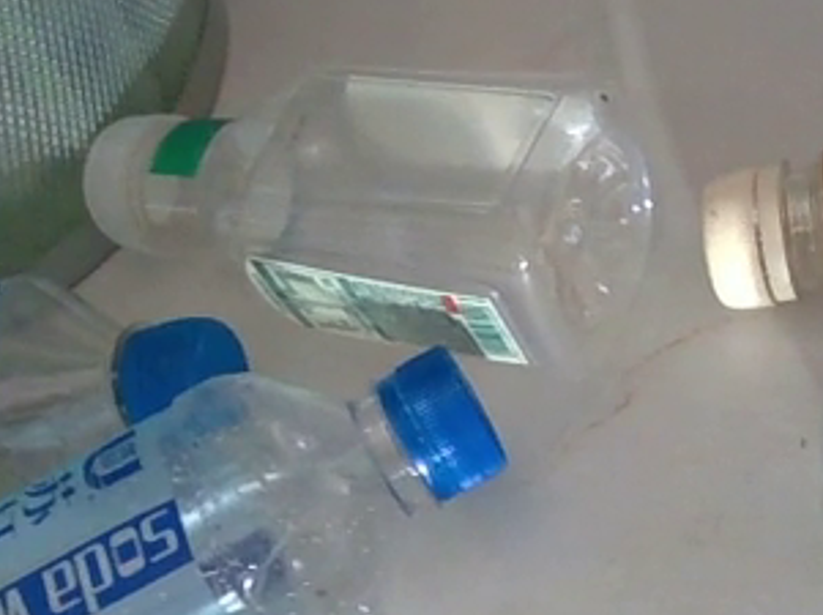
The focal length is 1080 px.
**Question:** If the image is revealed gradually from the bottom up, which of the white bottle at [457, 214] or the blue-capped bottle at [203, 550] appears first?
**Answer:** the blue-capped bottle

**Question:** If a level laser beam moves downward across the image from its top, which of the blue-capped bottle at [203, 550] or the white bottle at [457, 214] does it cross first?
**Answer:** the white bottle

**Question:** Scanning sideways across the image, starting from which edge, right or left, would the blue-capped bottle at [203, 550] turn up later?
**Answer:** right

